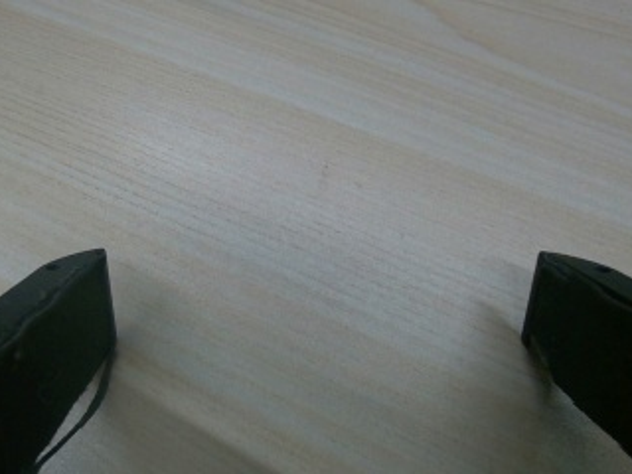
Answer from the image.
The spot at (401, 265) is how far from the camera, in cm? About 10.9cm.
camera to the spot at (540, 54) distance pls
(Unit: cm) Roughly 14.8cm.
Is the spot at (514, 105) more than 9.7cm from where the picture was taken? Yes
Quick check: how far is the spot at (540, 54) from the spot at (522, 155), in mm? Estimated: 45mm.
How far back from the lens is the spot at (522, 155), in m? Around 0.128m.
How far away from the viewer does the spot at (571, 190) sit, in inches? About 4.9in.
